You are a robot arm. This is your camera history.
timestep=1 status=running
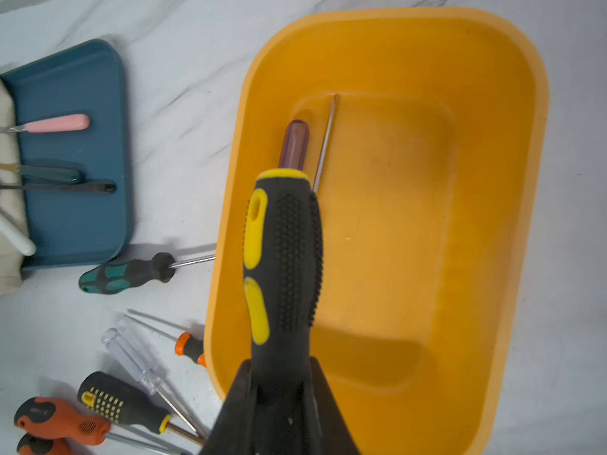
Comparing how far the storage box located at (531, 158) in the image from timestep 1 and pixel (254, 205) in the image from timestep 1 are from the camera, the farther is the storage box located at (531, 158) in the image from timestep 1.
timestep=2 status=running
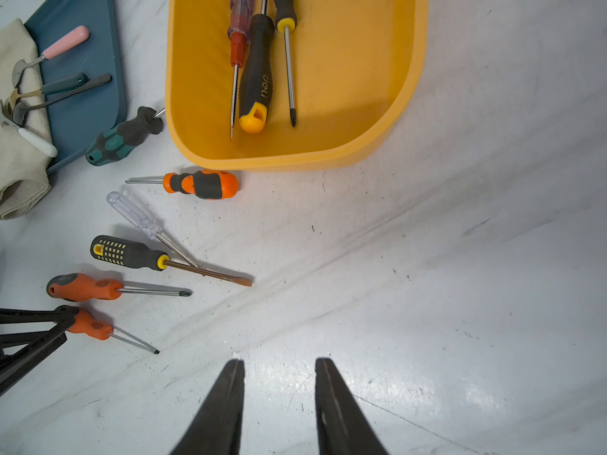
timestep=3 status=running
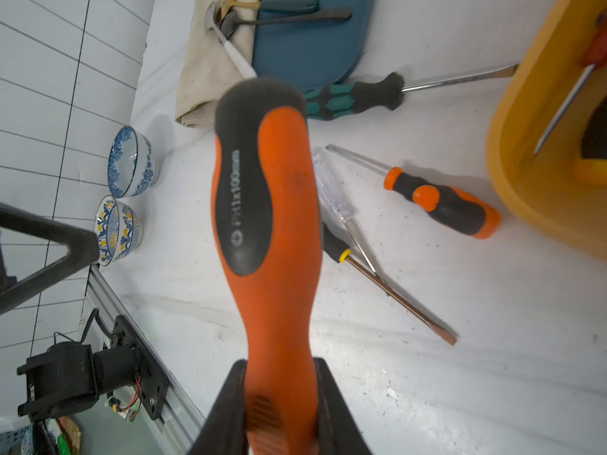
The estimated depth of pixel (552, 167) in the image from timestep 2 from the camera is 7in.
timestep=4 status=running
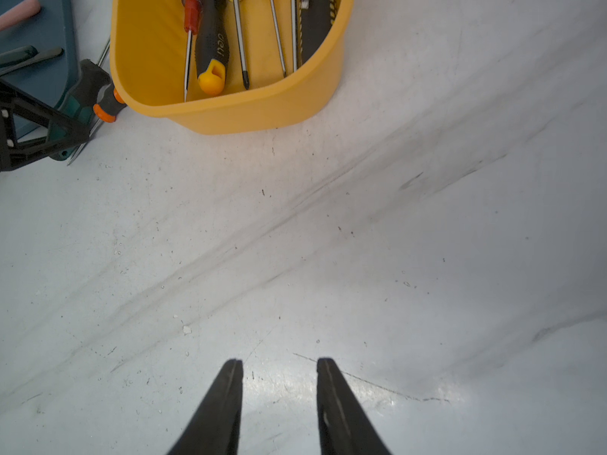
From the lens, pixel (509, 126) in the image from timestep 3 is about 6in away.
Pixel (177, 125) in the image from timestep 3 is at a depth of 17in.
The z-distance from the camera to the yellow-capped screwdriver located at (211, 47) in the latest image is 8in.
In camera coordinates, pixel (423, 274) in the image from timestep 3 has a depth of 8in.
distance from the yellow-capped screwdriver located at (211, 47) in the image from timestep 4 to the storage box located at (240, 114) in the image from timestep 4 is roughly 3in
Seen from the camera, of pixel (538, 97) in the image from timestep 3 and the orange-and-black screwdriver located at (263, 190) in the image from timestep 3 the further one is pixel (538, 97) in the image from timestep 3.
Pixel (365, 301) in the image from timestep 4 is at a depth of 7in.
